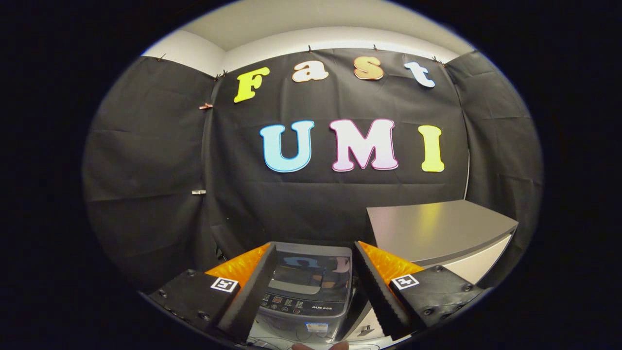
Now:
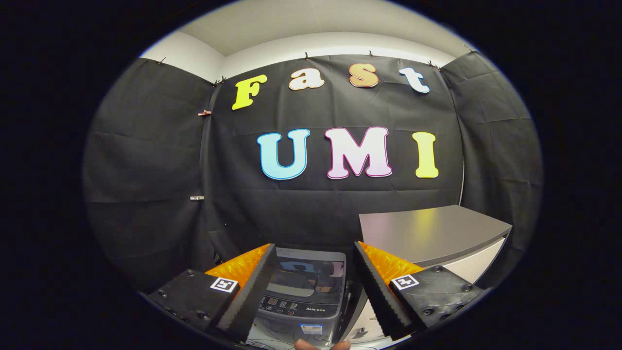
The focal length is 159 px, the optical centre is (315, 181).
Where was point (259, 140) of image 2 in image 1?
[262, 132]
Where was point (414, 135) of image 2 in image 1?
[420, 128]
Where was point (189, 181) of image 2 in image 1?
[191, 175]
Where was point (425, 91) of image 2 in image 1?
[430, 85]
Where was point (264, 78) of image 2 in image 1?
[267, 70]
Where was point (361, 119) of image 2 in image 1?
[367, 111]
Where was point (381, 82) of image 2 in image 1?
[386, 75]
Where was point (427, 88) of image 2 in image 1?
[433, 83]
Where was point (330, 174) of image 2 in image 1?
[335, 166]
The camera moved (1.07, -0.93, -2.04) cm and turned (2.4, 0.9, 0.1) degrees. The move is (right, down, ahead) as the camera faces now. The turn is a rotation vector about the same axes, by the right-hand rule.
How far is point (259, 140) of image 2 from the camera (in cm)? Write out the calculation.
Same point in image 1: (262, 132)
Lens distortion: too large to triangulate
Depth ~ 88.3 cm
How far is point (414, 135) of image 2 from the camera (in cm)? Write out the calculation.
Same point in image 1: (420, 128)
Lens distortion: too large to triangulate
Depth ~ 75.0 cm
